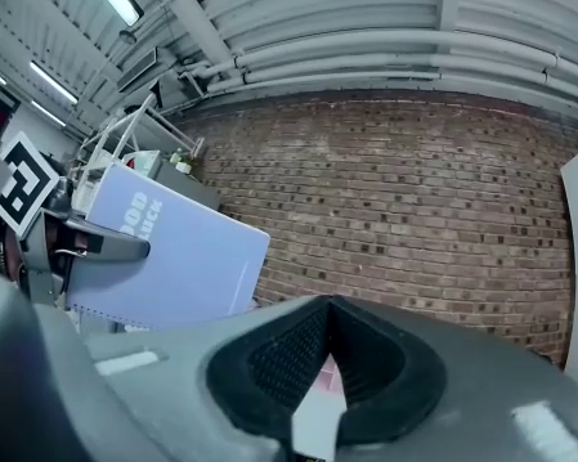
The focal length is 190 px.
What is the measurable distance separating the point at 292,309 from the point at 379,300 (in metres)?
0.944

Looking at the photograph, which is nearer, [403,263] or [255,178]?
[403,263]

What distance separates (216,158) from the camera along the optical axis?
1583mm

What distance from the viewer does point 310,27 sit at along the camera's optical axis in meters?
1.061

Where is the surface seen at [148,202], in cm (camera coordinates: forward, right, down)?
(22.6, -17.7, -3.0)

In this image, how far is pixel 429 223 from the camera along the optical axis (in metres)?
0.836

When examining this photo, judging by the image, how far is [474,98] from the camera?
2.596ft

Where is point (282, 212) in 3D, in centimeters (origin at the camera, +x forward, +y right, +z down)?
(120.0, -4.1, -10.9)

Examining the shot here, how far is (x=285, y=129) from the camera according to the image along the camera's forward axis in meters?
1.361

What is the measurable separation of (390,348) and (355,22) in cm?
185.5

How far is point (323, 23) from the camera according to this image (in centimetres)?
99.8

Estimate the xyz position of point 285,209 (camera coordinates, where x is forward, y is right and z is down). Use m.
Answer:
(1.198, -0.026, -0.133)

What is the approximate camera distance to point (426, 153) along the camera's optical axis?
89.8 centimetres

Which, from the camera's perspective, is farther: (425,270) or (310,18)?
(310,18)

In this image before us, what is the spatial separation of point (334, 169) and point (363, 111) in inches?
20.26

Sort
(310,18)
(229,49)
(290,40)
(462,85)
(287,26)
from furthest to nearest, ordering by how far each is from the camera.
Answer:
1. (229,49)
2. (290,40)
3. (287,26)
4. (310,18)
5. (462,85)

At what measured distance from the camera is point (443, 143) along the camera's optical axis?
2.819 feet

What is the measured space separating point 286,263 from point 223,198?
70.0 cm

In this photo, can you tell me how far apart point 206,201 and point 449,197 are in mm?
1455

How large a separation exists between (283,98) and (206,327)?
182.5cm

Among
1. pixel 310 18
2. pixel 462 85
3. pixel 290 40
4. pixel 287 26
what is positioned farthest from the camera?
pixel 290 40

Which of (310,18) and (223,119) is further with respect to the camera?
(223,119)

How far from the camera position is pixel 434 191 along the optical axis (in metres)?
0.849
